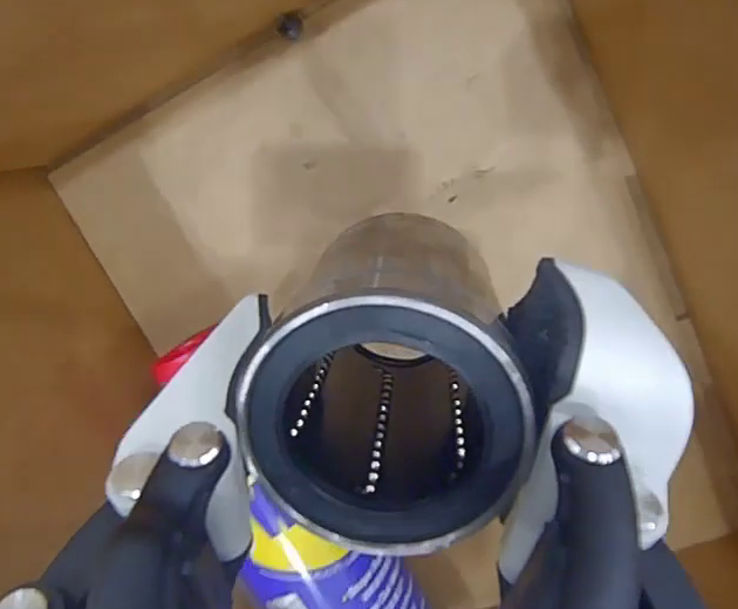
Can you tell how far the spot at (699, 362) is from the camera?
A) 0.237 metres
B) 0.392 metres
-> A
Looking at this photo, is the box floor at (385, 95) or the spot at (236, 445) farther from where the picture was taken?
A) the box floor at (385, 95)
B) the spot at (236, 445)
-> A
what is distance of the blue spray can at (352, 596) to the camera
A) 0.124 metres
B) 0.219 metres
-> B
